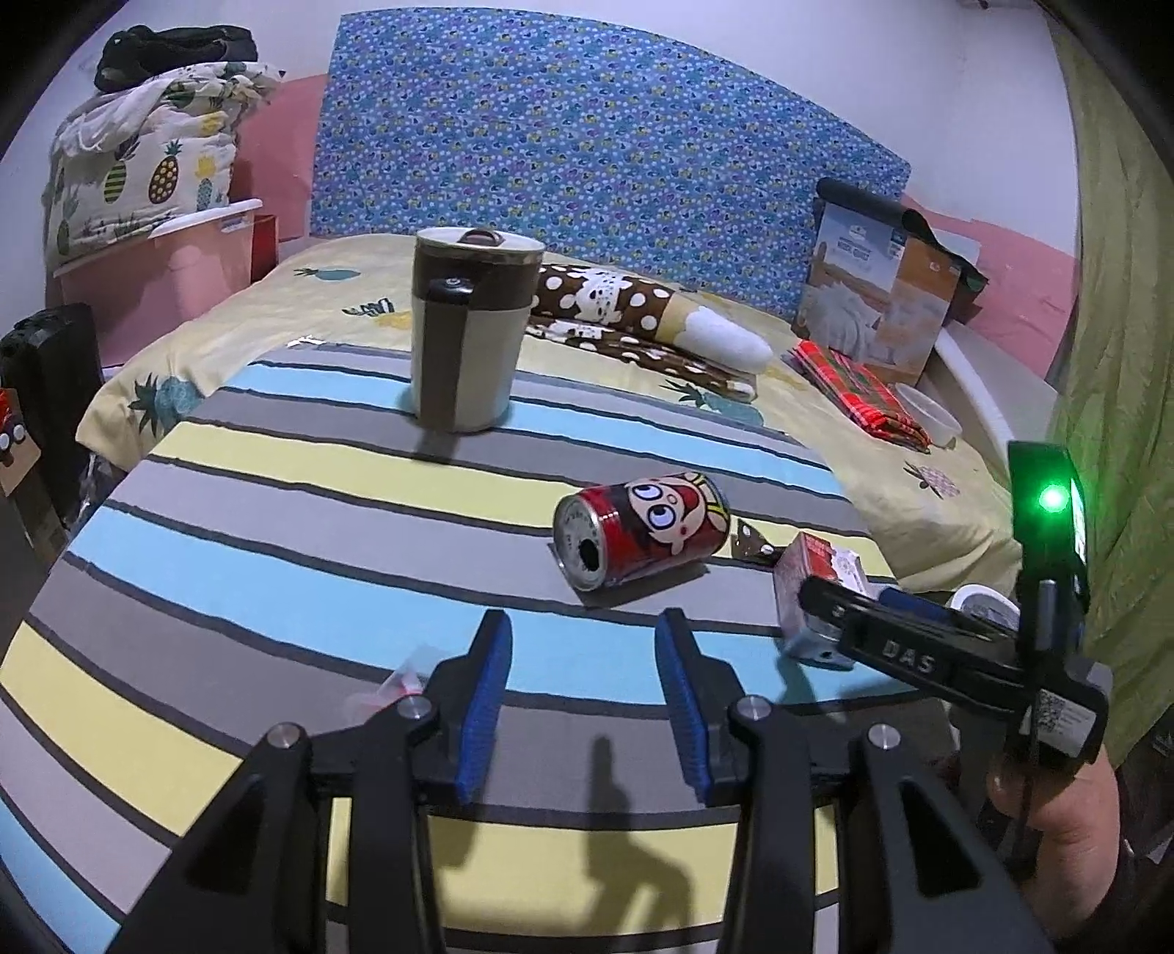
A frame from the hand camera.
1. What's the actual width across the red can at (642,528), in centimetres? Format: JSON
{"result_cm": 4.5}
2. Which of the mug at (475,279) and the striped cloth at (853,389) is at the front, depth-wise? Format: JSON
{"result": "mug"}
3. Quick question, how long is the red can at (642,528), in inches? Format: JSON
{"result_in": 3.7}
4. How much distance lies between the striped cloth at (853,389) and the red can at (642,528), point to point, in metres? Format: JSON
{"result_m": 0.891}
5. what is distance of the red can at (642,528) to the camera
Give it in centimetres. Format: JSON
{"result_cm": 20.9}
